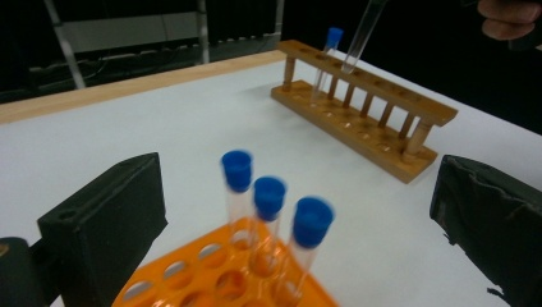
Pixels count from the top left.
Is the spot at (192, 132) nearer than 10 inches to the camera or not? no
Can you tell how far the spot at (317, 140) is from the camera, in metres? ~0.36 metres
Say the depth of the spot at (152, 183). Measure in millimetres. ~81 millimetres
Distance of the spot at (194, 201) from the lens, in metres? ~0.27 metres
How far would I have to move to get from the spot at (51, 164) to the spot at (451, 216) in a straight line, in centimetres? ~35 centimetres
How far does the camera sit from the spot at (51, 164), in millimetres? ~290 millimetres
